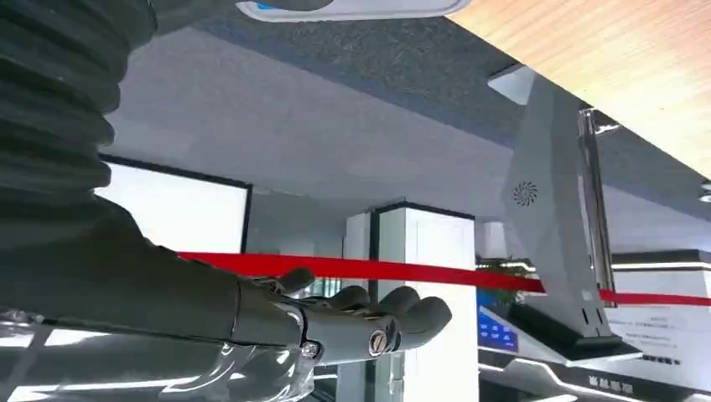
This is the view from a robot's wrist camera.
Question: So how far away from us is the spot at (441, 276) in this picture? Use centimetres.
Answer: 109.7

